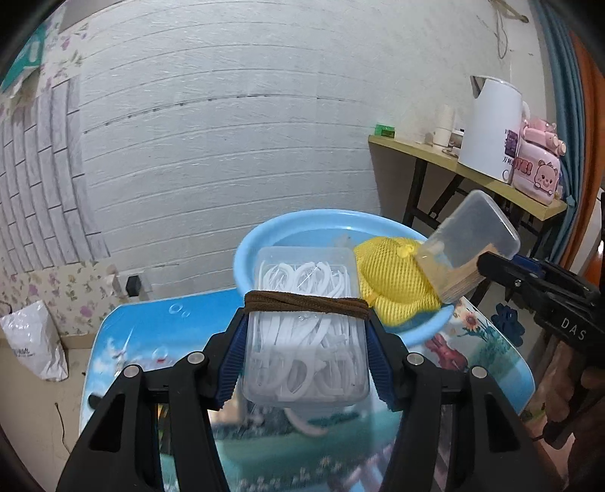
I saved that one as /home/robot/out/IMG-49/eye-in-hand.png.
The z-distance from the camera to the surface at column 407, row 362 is 0.071 meters.
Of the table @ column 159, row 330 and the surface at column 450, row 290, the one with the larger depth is the table @ column 159, row 330.
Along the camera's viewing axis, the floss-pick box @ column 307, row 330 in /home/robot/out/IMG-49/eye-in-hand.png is 0.094 meters out.
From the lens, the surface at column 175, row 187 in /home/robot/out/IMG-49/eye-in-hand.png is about 0.555 meters away.
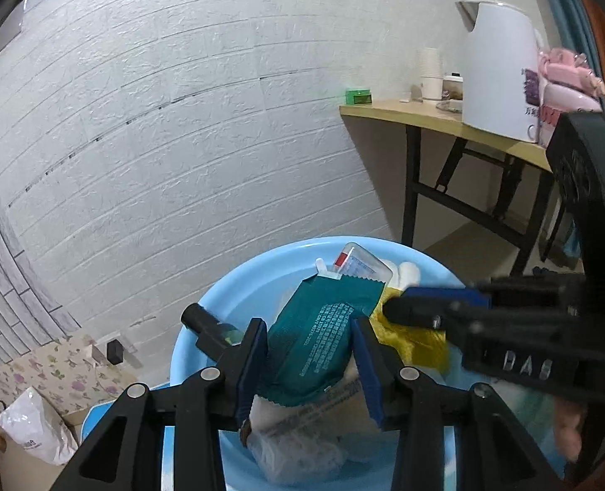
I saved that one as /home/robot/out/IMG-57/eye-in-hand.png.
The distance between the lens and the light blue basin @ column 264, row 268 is 0.274 meters.
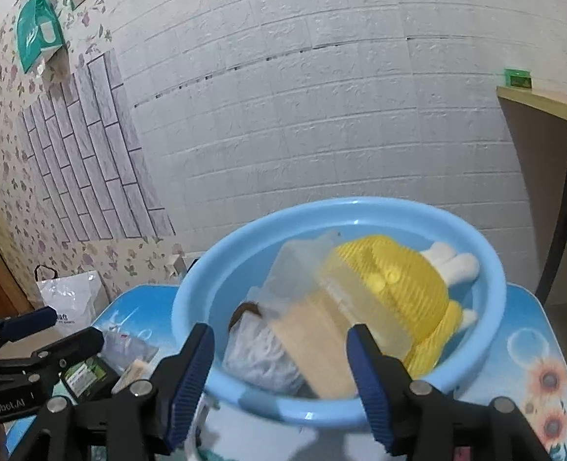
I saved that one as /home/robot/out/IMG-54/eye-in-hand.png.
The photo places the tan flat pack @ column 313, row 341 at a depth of 0.174 meters.
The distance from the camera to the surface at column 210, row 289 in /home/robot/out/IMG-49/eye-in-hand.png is 0.778 meters.
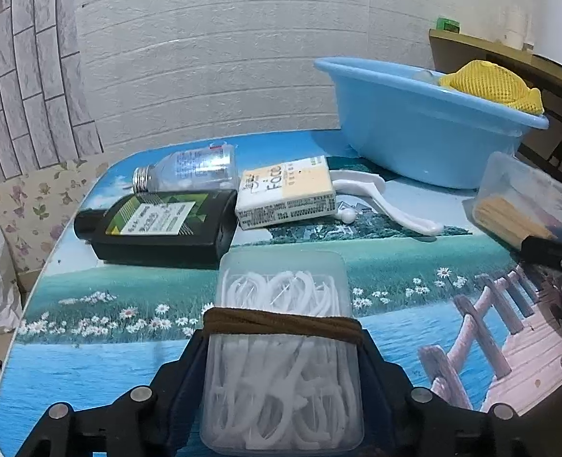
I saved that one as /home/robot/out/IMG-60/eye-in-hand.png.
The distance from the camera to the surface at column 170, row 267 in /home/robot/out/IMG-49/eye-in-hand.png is 0.673 meters.
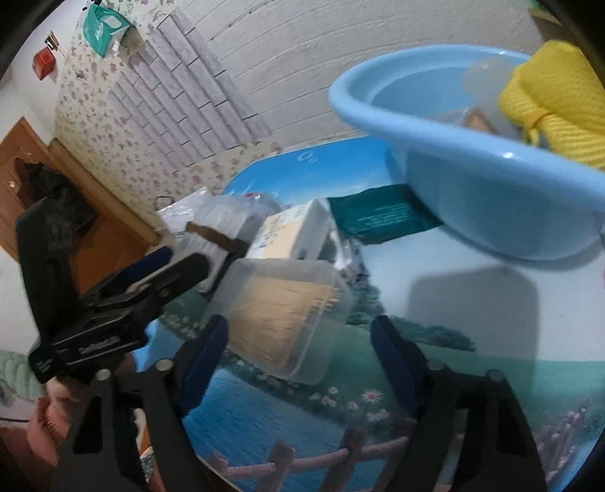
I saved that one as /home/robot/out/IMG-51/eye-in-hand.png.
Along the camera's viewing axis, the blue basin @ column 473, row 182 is 0.068 meters out.
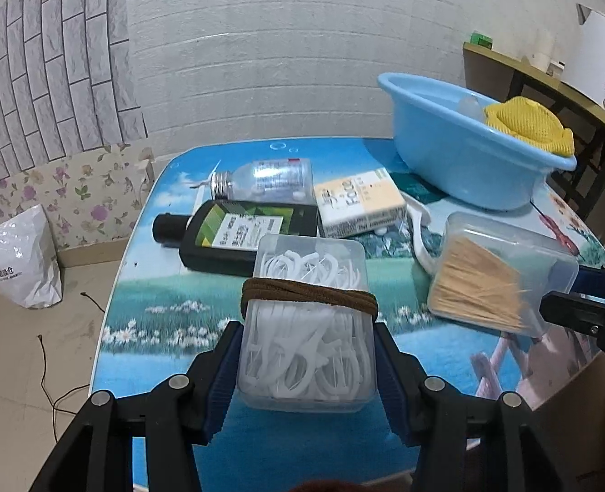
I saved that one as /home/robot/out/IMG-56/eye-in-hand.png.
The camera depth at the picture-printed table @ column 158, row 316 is 0.157 meters.
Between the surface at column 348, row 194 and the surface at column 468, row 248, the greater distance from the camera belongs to the surface at column 348, row 194.
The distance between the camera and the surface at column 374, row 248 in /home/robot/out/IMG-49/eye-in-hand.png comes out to 0.236 meters.
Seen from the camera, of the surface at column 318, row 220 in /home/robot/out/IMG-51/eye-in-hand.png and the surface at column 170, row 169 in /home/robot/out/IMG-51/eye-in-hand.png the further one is the surface at column 170, row 169 in /home/robot/out/IMG-51/eye-in-hand.png.
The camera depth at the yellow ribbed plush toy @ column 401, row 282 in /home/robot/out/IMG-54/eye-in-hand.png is 0.172 meters.
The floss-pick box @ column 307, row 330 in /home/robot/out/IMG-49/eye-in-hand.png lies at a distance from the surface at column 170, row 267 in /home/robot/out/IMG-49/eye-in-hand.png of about 0.727 meters.
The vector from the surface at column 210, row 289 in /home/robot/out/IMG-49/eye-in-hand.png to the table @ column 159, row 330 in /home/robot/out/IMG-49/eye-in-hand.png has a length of 0.536 meters.
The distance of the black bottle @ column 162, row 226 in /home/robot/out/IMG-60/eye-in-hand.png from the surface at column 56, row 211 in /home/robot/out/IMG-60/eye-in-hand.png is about 0.826 meters.
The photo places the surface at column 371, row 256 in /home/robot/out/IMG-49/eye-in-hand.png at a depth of 0.228 meters.
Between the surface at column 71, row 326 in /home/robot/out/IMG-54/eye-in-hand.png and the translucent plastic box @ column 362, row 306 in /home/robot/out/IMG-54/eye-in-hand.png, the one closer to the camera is the translucent plastic box @ column 362, row 306 in /home/robot/out/IMG-54/eye-in-hand.png.
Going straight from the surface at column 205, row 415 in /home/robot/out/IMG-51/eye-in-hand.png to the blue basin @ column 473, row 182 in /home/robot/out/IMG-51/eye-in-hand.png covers 0.211 meters.
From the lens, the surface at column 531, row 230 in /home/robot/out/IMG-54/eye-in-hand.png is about 0.601 meters away.
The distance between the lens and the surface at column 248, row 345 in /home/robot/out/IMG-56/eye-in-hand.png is 0.099 meters.
